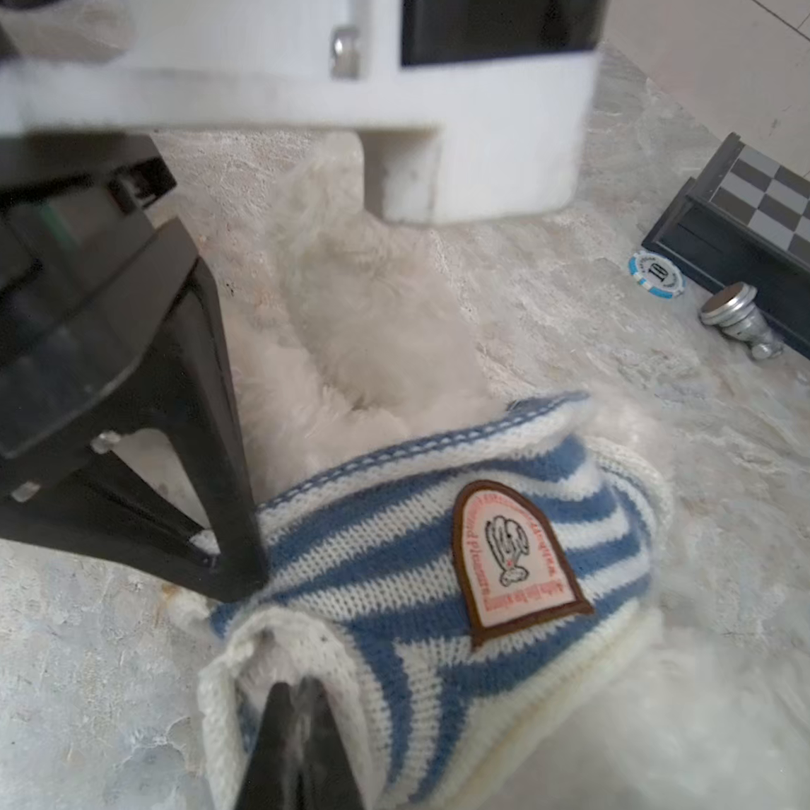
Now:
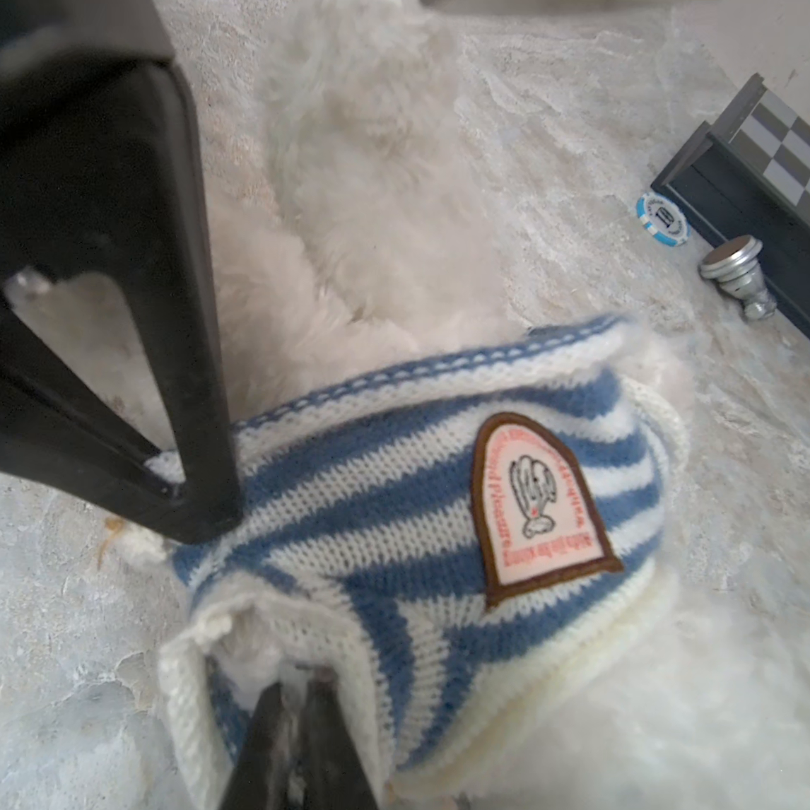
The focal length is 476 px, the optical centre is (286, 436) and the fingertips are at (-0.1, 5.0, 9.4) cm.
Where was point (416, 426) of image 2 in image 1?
[403, 496]
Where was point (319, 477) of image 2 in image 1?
[327, 542]
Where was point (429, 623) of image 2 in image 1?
[423, 663]
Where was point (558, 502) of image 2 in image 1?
[531, 554]
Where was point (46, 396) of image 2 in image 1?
[115, 494]
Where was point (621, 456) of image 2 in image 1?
[592, 512]
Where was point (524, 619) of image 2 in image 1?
[507, 657]
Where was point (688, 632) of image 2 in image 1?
[673, 669]
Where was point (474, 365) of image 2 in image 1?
[442, 446]
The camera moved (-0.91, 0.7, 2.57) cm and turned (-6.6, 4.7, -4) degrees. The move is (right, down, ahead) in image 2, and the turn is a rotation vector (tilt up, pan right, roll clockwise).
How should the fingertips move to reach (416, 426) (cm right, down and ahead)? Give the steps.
In image 1: (403, 496)
Lens distortion: small
With the camera's turn undone = (403, 496) rotated by (6.6, -4.7, 4) degrees = (359, 447)
Shift in x = 359 - 416 = -57 px
Pixels from centre = 359 - 286 = 73 px
Depth = (focal length * move right - pixels from centre * move ahead) / shift = (476 * (-0.91) - 73 * 2.57) / (-57) = (-433.16 - 187.61) / (-57) = -620.77 / (-57) = 10.9 cm
Right of the camera = (x - centre x) * depth / focal length = (416 - 286) * 10.9 / 476 = 3.0 cm
Down from the camera = (y - centre y) * depth / focal length = (426 - 436) * 10.9 / 476 = -0.2 cm
From the fingertips = (right, down, depth) - fingertips = (3.0, -0.2, 10.9) - (-0.1, 5.0, 9.4) = (3.1, -5.2, 1.5) cm
Is that point where the fingertips would close? no
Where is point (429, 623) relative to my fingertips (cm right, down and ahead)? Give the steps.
In image 1: (423, 663)
Lens distortion: small
With the camera's turn undone = (423, 663) rotated by (6.6, -4.7, 4) degrees = (363, 603)
Shift in x = 363 - 429 = -66 px
Pixels from centre = 363 - 286 = 77 px
Depth = (focal length * move right - pixels from centre * move ahead) / shift = (476 * (-0.91) - 77 * 2.57) / (-66) = (-433.16 - 197.89) / (-66) = -631.05 / (-66) = 9.6 cm
Right of the camera ≈ 2.9 cm
Down from the camera ≈ 3.5 cm
From the fingertips = (right, down, depth) - fingertips = (2.9, 3.5, 9.6) - (-0.1, 5.0, 9.4) = (3.0, -1.5, 0.2) cm
Is that point where the fingertips would close? maybe
